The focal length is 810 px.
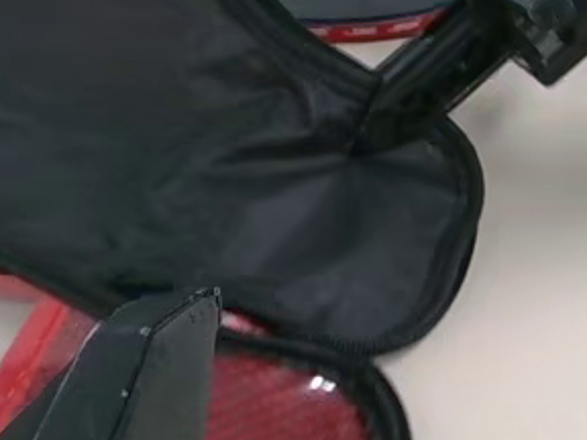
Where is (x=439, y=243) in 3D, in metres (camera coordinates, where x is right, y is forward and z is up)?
(0.056, 0.302, -0.009)

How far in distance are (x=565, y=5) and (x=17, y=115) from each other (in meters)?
0.209

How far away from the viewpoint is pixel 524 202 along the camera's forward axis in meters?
0.330

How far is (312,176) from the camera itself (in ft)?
1.045

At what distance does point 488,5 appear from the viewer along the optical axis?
10.80 inches

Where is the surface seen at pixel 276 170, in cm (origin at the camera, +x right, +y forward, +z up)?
(-0.6, 31.9, 1.9)

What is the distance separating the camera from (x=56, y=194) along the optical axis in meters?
0.304

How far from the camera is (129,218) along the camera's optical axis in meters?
0.300

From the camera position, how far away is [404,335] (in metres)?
0.270

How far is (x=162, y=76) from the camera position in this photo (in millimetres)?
342

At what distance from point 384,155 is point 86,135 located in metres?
0.118

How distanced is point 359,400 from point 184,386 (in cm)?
16.6

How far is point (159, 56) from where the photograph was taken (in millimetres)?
345

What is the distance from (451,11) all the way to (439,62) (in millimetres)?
19

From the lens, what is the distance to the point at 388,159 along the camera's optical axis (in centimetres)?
32.7

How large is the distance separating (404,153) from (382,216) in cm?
3.5

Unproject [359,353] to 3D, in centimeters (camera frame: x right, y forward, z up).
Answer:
(2.2, 26.2, -4.4)
